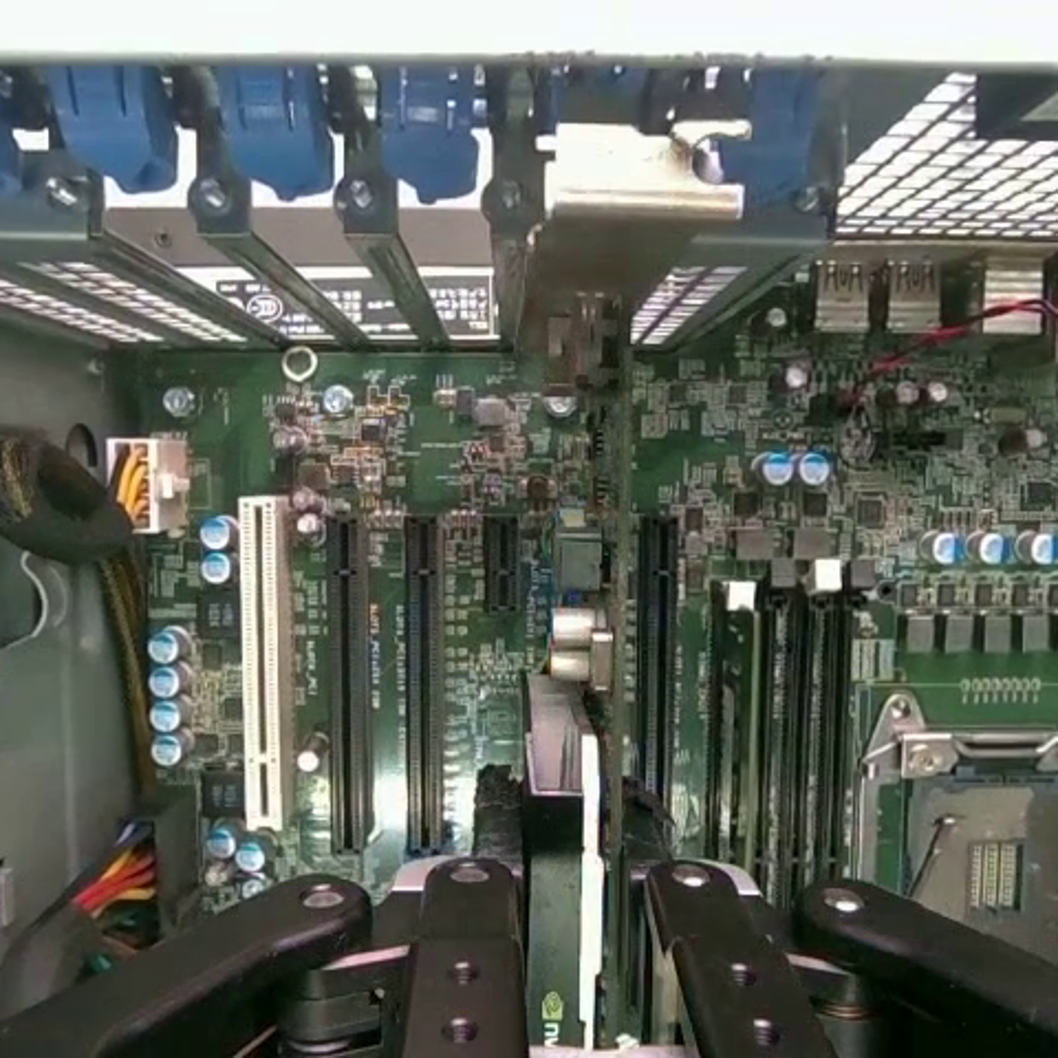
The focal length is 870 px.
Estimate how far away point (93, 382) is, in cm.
21.6
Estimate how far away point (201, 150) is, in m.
0.114
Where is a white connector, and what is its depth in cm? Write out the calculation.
Pixel: (155, 490)
Endpoints: (148, 437), (148, 532)
Apparent size = 532 − 437 = 95 px
Real size ≈ 2.3 cm
Depth = focal length × real size ÷ apparent size = 870 × 2.3 ÷ 95 = 21.1 cm
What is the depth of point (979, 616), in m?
0.230
